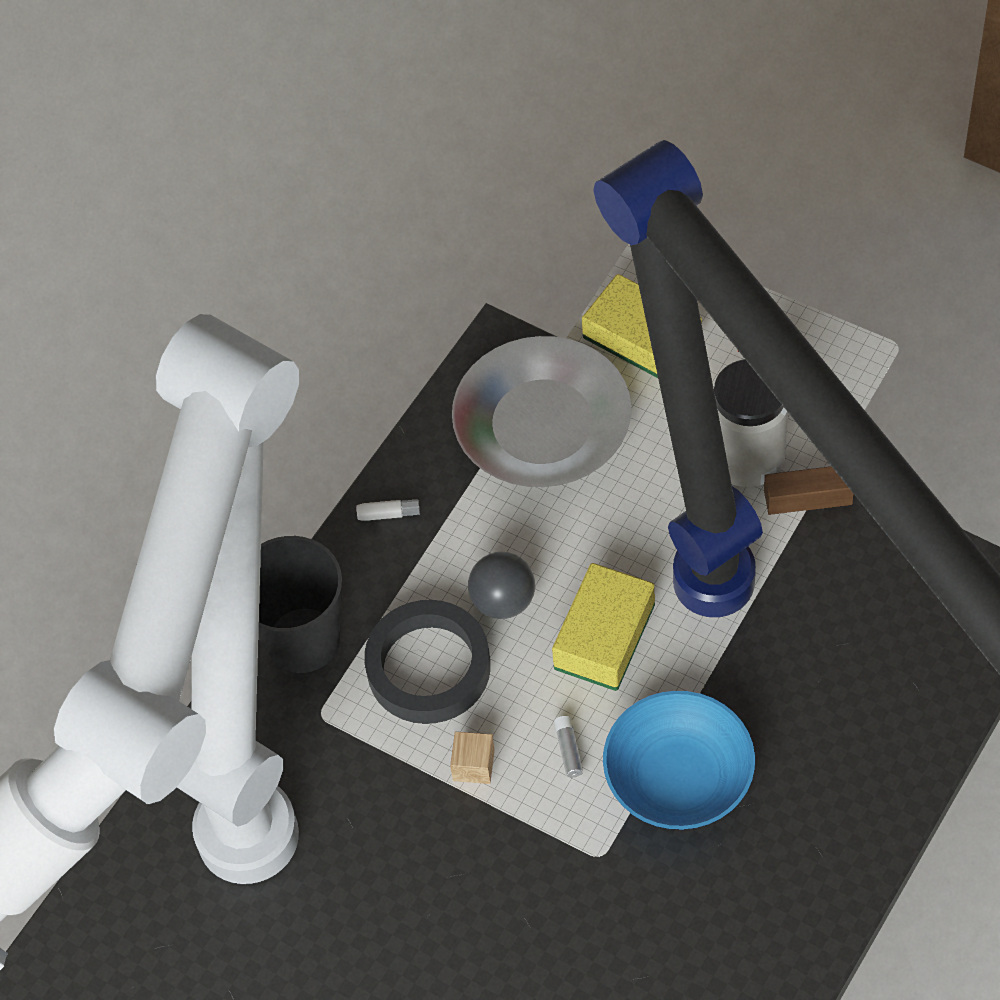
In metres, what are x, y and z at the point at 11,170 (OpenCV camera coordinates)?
(-0.700, -0.472, 3.590)

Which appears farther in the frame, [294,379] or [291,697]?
[291,697]

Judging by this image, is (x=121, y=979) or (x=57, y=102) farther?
(x=57, y=102)

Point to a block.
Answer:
(805, 490)

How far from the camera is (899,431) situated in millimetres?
3274

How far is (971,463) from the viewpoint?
324.3 centimetres

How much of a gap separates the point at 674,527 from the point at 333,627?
291 millimetres

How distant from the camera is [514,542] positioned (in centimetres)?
215.3

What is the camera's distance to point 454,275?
3447 millimetres

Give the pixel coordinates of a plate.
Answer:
(541, 411)

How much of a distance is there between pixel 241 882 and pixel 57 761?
1.649 feet

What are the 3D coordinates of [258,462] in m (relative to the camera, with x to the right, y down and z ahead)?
(-0.159, -0.025, 1.651)

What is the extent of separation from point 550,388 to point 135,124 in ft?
5.147

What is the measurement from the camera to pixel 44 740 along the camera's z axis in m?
3.120

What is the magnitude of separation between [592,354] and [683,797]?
427 millimetres

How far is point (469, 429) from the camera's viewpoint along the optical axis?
2.197 metres

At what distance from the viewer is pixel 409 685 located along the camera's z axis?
2089 millimetres

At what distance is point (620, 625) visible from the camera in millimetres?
2063
